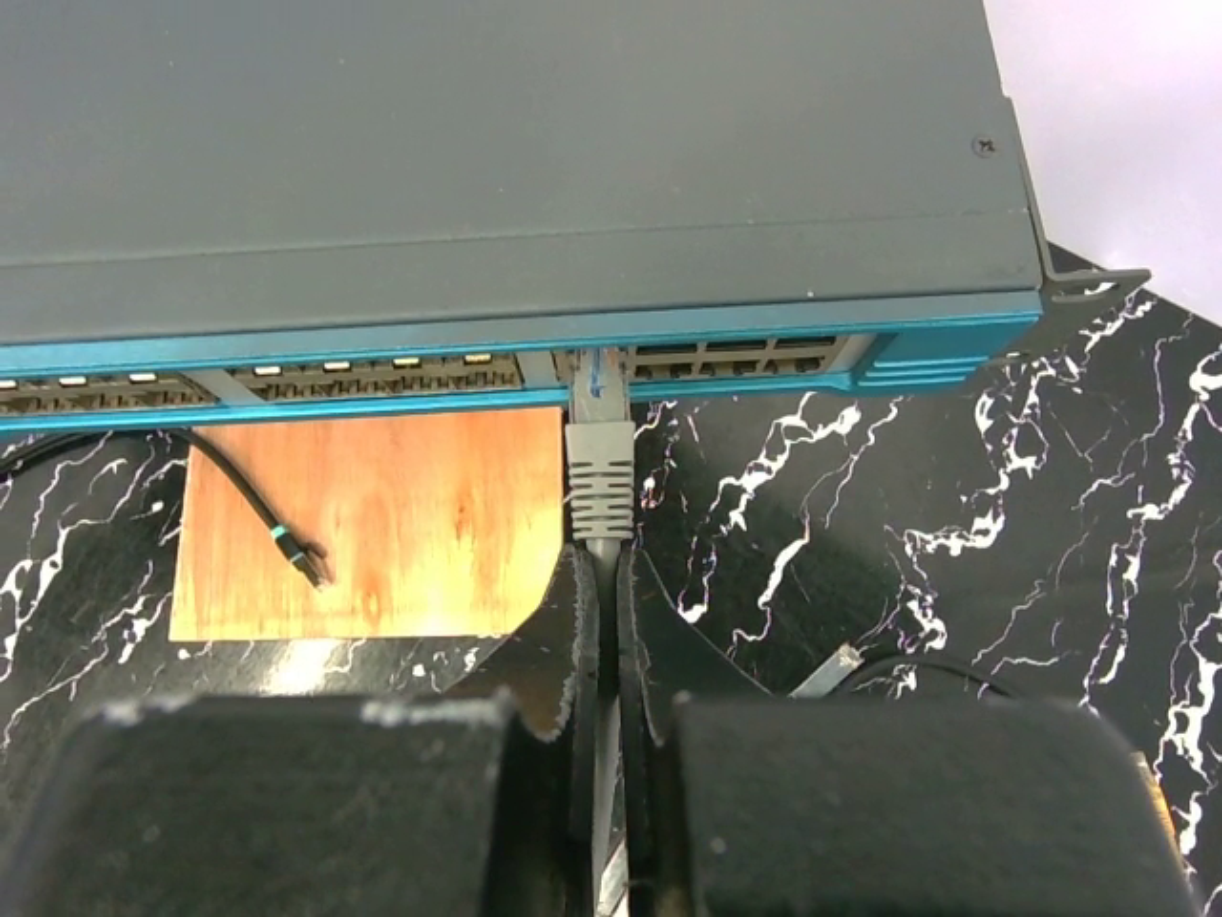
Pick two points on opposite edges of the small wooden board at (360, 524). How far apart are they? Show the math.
Physical span ≈ 22.0 cm
Edges: (181, 529), (559, 520)
Span in the image = √((559 − 181)² + (529 − 520)²) = 378 px
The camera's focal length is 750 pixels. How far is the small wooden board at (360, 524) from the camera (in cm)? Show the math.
Distance from the camera = focal length × physical span / span in the image = 750 × 22.0 / 378 = 43.7 cm
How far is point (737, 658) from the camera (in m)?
0.43
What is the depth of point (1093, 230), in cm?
48.1
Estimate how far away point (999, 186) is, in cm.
13.7
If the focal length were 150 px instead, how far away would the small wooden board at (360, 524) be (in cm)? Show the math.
Distance from the camera = focal length × physical span / span in the image = 150 × 22.0 / 378 = 8.7 cm
